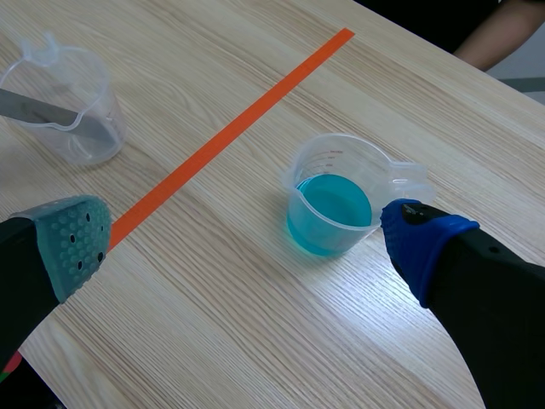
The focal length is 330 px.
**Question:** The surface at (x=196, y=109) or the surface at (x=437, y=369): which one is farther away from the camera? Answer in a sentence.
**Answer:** It would be the surface at (x=196, y=109).

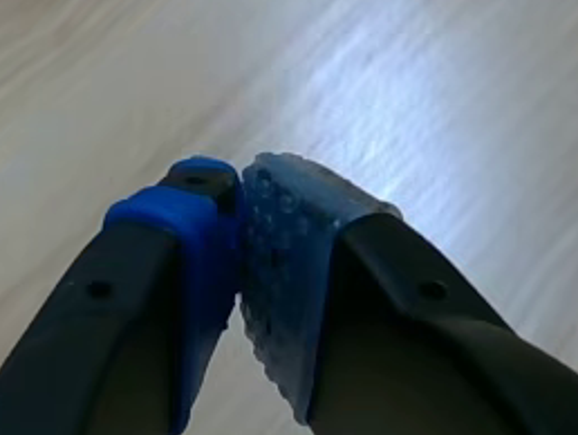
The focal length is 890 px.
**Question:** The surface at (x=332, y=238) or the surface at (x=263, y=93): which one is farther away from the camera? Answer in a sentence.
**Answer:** It would be the surface at (x=263, y=93).

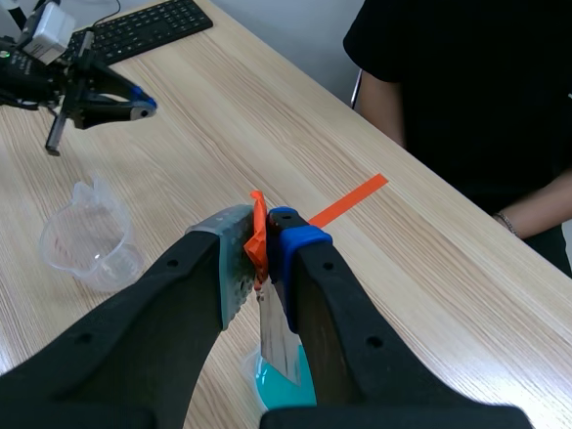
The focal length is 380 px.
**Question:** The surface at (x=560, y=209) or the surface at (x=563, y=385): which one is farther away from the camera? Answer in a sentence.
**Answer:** It would be the surface at (x=560, y=209).

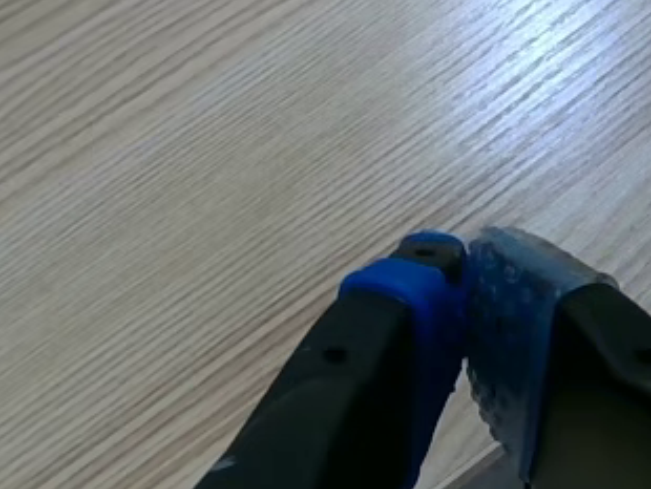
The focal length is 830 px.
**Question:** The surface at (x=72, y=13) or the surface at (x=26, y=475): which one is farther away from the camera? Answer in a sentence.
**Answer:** It would be the surface at (x=72, y=13).

